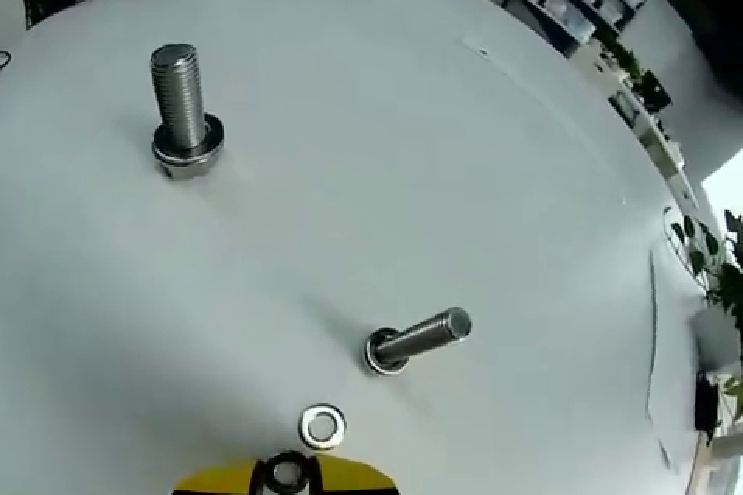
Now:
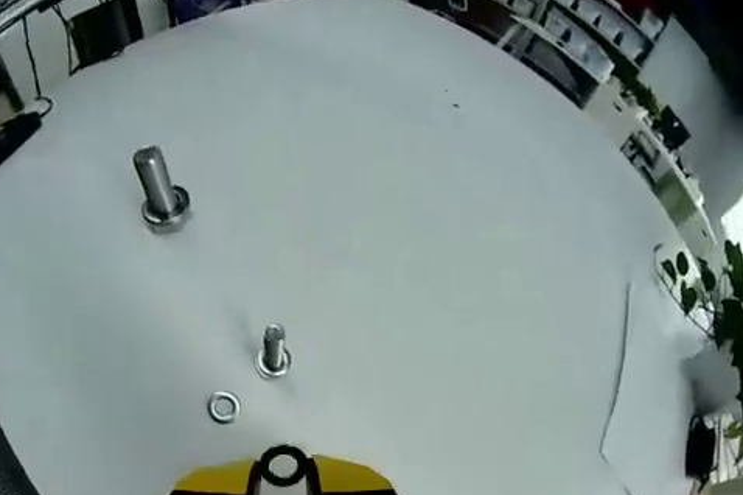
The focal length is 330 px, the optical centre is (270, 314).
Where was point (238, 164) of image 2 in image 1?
[271, 90]
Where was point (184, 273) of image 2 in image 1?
[226, 231]
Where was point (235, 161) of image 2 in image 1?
[266, 87]
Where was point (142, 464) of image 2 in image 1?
out of view
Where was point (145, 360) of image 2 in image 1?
[188, 369]
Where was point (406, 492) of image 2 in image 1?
[517, 480]
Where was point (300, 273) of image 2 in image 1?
[386, 225]
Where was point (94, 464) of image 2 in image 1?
out of view
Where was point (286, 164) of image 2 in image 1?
[332, 92]
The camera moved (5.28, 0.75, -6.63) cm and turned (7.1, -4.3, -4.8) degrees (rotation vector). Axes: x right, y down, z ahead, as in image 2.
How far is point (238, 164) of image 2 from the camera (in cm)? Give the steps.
In image 1: (271, 90)
Lens distortion: too large to triangulate
Estimated depth ≈ 25.8 cm
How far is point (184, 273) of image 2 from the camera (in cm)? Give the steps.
In image 1: (226, 231)
Lens distortion: small
With the camera's turn undone = (226, 231) rotated by (-7.1, 4.3, 4.8) degrees = (257, 271)
Shift in x = 257 − 184 = 73 px
Pixels from centre = 257 − 270 = -13 px
Depth = (focal length × move right − pixels from centre × move ahead) ÷ shift = (330 × 5.28 − (-13) × (-6.63)) ÷ 73 = (1742.4 − 86.19) ÷ 73 = 1656.21 ÷ 73 = 22.7 cm
